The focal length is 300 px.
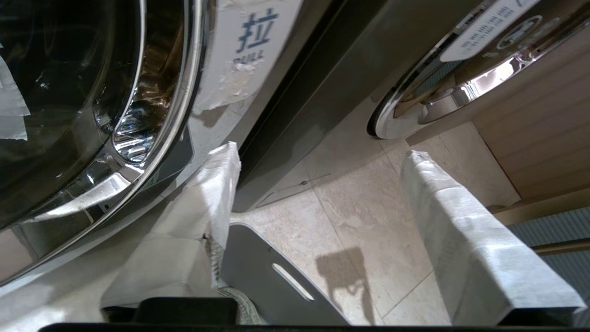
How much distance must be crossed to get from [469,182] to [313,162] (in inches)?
38.51

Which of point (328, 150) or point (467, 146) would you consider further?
point (467, 146)

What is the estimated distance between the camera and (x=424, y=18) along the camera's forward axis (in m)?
0.239

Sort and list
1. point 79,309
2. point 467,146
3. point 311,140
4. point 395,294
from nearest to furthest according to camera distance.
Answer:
point 311,140 → point 79,309 → point 395,294 → point 467,146

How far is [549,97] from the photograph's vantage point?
1062mm

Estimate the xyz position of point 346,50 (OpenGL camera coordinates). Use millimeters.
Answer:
(47, 106, -264)

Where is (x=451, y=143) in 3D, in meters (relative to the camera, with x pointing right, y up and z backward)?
(0.674, 0.115, -1.260)

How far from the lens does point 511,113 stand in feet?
3.925

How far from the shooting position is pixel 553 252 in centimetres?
68.3

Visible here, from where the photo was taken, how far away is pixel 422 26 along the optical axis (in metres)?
0.248

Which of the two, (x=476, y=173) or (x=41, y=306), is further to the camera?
(x=476, y=173)

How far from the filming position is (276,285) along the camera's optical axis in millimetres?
458

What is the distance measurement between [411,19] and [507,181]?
1402 millimetres

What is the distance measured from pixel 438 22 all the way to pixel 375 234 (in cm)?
70.6

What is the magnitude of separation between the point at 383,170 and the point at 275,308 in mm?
634

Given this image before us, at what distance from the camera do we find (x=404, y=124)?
1.634 feet

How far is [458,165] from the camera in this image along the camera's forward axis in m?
1.214
